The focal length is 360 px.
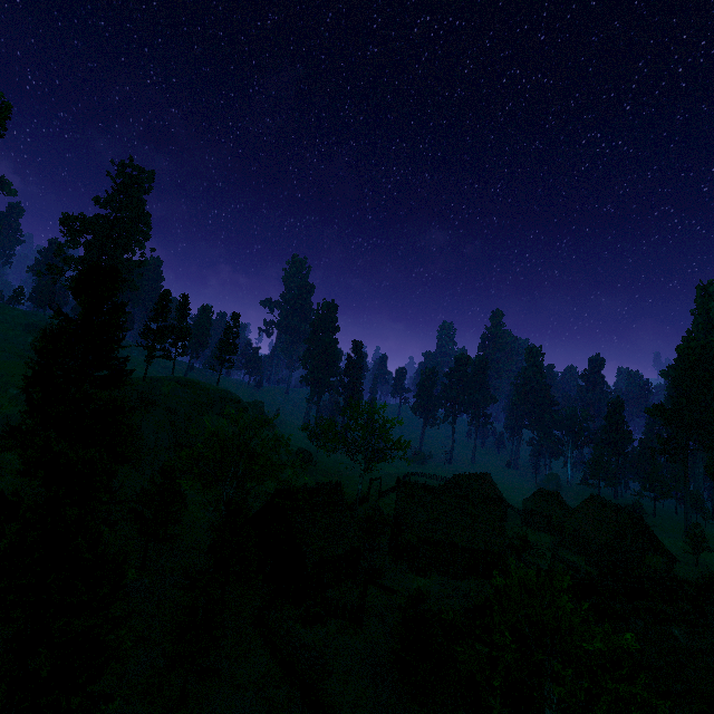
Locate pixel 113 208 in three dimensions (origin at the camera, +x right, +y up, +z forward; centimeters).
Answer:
(-4946, 3022, 7244)

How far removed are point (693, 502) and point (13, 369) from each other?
126m

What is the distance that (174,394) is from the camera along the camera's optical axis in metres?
63.1

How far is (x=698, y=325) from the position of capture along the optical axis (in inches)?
3137

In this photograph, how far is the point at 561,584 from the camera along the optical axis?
60.1ft

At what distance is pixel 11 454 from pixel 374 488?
52707 mm

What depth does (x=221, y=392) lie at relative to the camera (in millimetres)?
70750

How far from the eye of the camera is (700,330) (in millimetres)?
79562

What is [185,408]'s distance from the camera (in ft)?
201

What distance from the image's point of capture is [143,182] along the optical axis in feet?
234

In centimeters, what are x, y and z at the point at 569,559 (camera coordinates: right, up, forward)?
(2936, -2797, 4931)

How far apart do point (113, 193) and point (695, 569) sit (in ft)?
378

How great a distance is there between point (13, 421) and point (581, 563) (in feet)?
257

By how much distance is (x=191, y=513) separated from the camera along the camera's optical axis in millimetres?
42781

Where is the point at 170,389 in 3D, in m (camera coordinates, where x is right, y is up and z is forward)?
(-33.34, -5.87, 63.69)

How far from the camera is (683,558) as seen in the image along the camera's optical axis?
55625 millimetres
